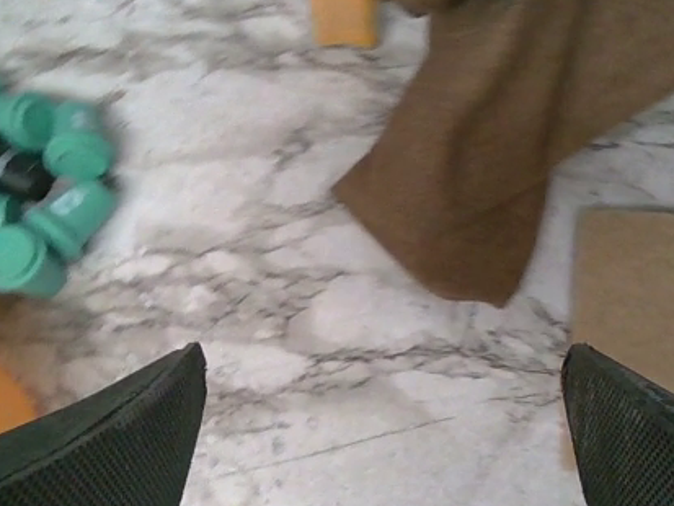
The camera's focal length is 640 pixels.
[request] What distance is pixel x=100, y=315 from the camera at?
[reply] 0.375m
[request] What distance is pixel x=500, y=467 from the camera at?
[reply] 0.321m
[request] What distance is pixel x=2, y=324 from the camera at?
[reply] 0.379m
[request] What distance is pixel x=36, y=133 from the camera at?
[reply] 0.403m
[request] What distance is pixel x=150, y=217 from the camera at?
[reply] 0.396m
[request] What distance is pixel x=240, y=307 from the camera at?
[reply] 0.369m
